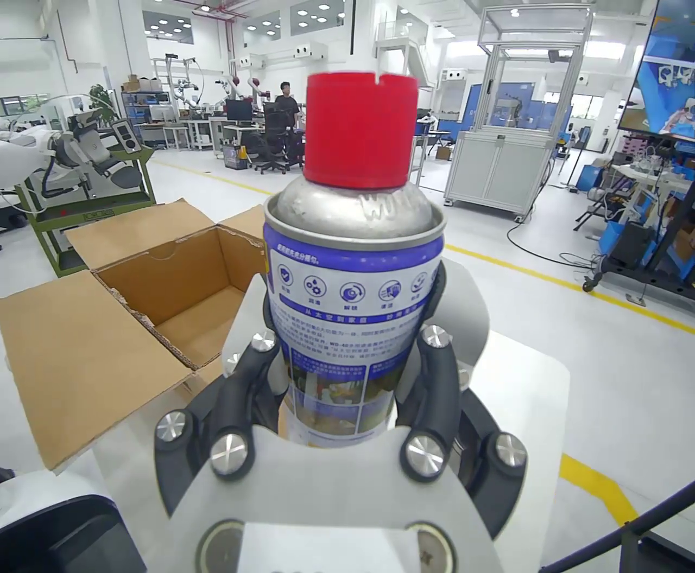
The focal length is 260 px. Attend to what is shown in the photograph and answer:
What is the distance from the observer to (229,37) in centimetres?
617.9

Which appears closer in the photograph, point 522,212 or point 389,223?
point 389,223

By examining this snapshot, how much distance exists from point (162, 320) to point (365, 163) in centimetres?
57.3

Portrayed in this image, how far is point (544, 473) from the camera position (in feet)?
0.993

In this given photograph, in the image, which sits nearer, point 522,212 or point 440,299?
point 440,299

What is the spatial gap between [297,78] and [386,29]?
2.249 m

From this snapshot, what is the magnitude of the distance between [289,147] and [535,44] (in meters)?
3.521

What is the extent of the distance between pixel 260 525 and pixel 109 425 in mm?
233

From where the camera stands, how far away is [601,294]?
1748 mm

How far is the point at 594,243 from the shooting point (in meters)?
2.475

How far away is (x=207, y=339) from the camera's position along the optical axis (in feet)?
1.546

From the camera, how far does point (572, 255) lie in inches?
88.15

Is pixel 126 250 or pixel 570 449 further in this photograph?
pixel 570 449

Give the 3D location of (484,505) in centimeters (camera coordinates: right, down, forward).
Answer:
(3.3, 5.2, 5.5)

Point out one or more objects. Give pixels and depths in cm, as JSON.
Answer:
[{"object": "box", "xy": [179, 287], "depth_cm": 51.0}, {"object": "can", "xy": [353, 271], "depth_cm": 6.9}]

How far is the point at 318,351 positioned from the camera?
0.086 metres

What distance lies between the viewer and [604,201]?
2.704 meters

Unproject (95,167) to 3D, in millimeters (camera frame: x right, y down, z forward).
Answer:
(-460, -208, 455)
